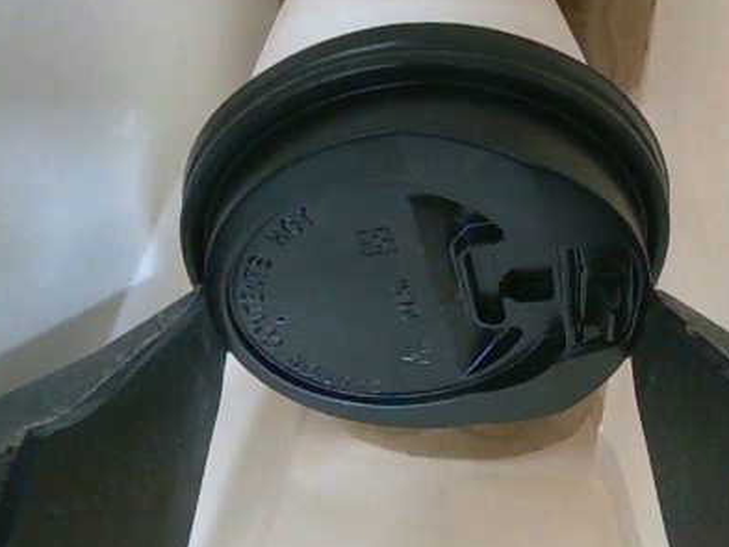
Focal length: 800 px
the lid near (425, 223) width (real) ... 8.2 cm
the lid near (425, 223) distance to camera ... 12.7 cm
